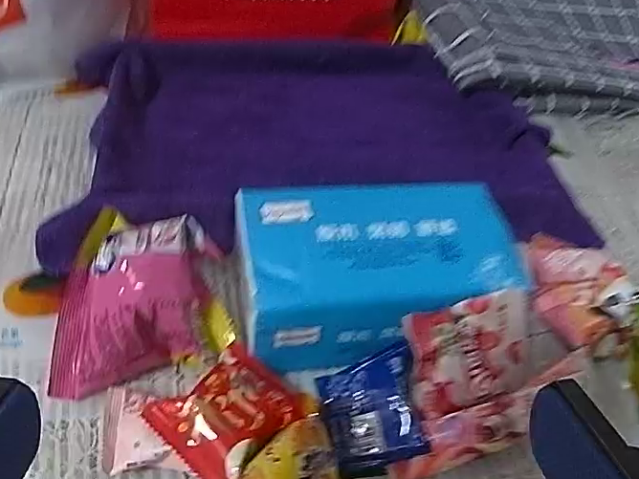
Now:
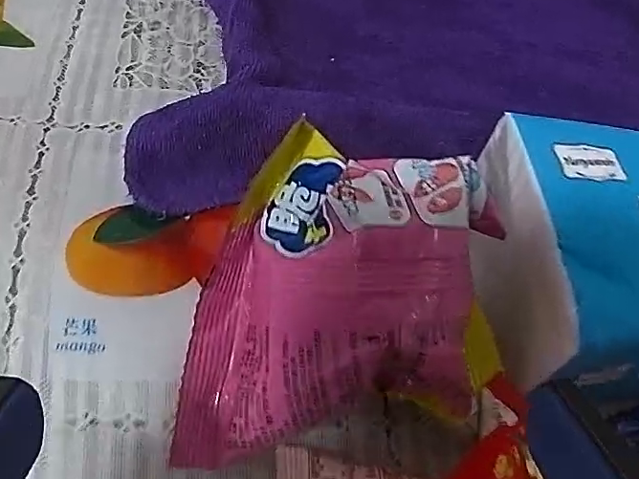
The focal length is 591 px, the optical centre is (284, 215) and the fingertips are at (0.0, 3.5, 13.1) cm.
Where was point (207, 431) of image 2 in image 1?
[66, 375]
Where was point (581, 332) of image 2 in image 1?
[256, 307]
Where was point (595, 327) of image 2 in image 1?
[267, 304]
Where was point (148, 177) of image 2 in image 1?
[49, 254]
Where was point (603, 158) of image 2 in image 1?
[298, 206]
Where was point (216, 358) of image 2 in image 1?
[69, 335]
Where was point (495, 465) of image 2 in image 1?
[208, 379]
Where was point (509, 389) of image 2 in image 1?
[240, 348]
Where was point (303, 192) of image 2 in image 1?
[110, 246]
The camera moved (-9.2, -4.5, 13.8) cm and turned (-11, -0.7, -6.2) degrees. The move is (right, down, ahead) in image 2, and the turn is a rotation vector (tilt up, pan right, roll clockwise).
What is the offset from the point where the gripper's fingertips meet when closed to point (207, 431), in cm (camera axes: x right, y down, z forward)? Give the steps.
In image 1: (66, 375)
Lens distortion: large, but it has little effect on this depth
Corrected for the turn = (66, 375) rotated by (11, 0.7, 6.2) degrees = (71, 235)
Shift in y = 235 − 431 = -196 px
Pixels from centre = 235 − 215 = 20 px
Depth = (focal length × move down − pixels from centre × move ahead) / shift = (591 × (-4.5) − 20 × 13.8) / (-196) = (-2659.5 − 276) / (-196) = -2935.5 / (-196) = 15.0 cm
Right of the camera ≈ -2.1 cm
Down from the camera ≈ 5.8 cm
Offset = (right, down, depth) − fingertips = (-2.1, 5.8, 15.0) − (0.0, 3.5, 13.1) = (-2.1, 2.3, 1.9) cm
Between the fingers? no
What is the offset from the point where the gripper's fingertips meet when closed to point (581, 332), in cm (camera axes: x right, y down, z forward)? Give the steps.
In image 1: (256, 307)
Lens distortion: too large to triangulate
Depth ≈ 14.4 cm
Right of the camera ≈ 8.1 cm
Down from the camera ≈ 3.2 cm
Offset = (right, down, depth) − fingertips = (8.1, 3.2, 14.4) − (0.0, 3.5, 13.1) = (8.1, -0.3, 1.3) cm
Between the fingers? no
